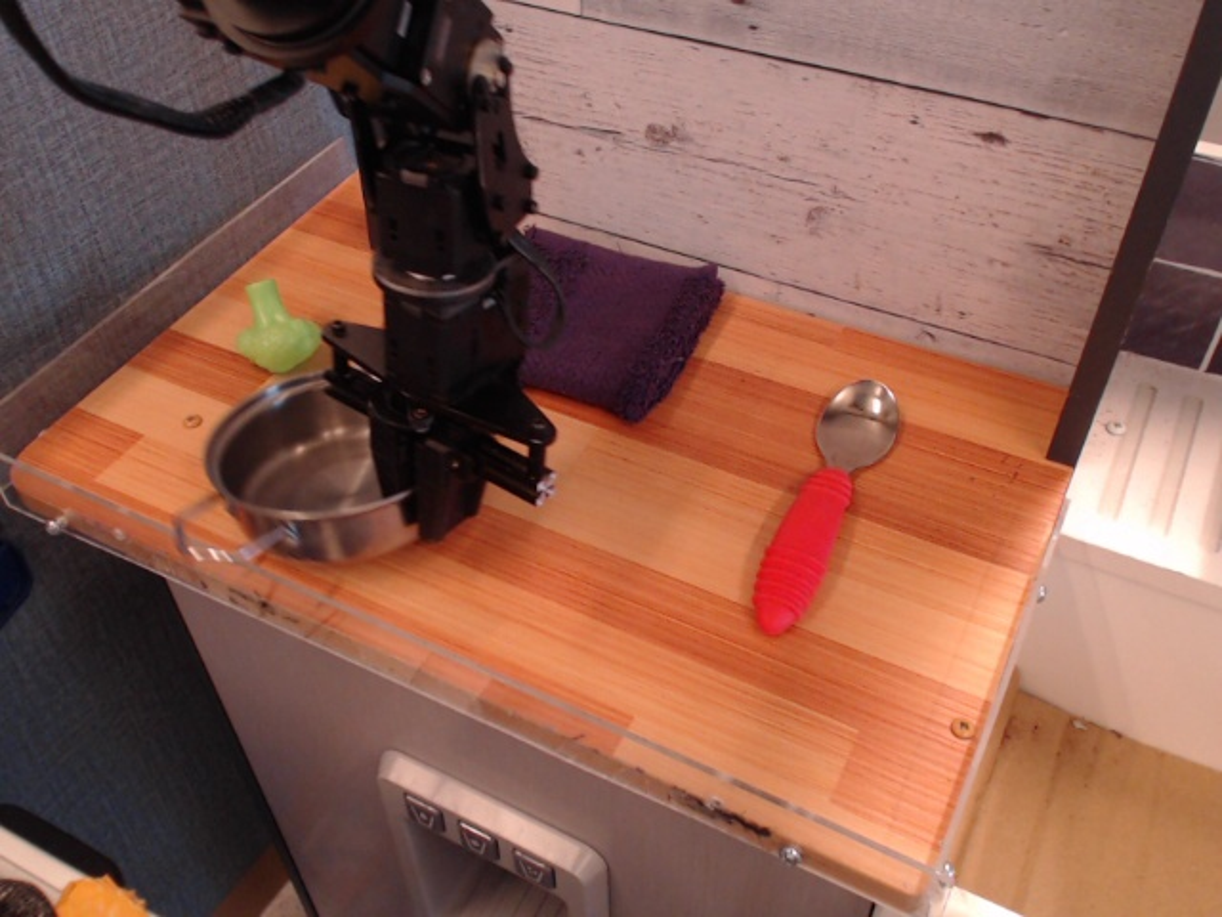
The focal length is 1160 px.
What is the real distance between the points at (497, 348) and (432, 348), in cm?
3.1
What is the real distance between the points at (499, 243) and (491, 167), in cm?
3.0
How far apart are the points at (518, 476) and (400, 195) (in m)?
0.101
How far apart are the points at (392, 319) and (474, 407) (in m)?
0.040
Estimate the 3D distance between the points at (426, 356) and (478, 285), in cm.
3.2
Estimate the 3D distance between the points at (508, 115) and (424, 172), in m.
0.031
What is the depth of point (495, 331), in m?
0.400
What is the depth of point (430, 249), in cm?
36.2
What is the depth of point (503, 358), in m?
0.411
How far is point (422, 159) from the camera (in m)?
0.358
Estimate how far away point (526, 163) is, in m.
0.374
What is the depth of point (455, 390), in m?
0.395
